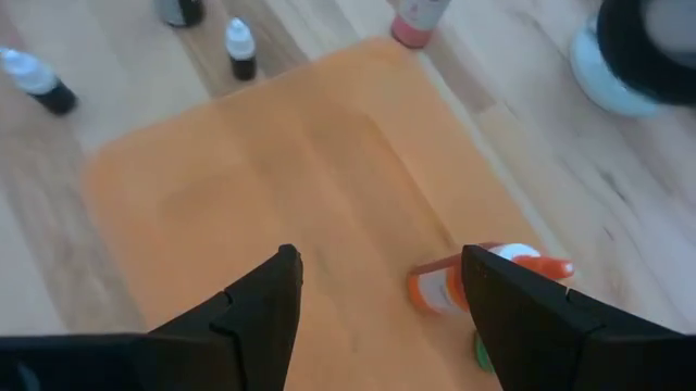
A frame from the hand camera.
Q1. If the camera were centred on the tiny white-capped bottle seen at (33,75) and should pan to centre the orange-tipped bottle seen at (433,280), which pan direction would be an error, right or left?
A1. left

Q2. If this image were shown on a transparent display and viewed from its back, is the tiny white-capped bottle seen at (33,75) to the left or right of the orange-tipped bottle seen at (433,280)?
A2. right

